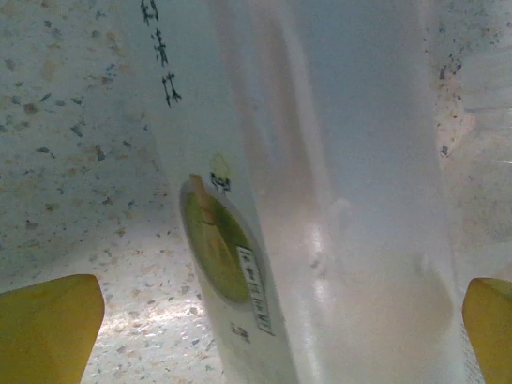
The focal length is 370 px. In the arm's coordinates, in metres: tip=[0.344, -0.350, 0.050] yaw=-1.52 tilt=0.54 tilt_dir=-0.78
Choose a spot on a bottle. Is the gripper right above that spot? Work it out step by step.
Bottle: pixel (511, 172)
Spot straight below the gripper: (240, 250)
Offset right in the picture ≈ 0.131 m
Offset up in the picture ≈ 0.020 m
Picture right, in the arm's axes = (cos(yaw), sin(yaw)) = (cos(-1.52), sin(-1.52)) = (0.051, -0.999)
Picture up, in the arm's axes = (-sin(yaw), cos(yaw)) = (0.999, 0.051)
Move = offset right × picture right + offset up × picture up = 0.131 × (0.051, -0.999) + 0.020 × (0.999, 0.051) = (0.027, -0.130) m
Goal = tip + move = (0.344, -0.350) + (0.027, -0.130) = (0.371, -0.480) m
Distance to move = √(0.027² + (-0.130)²) = 0.133 m
Lined up (within 0.02 m)? 0.133 ≥ 0.02, so no
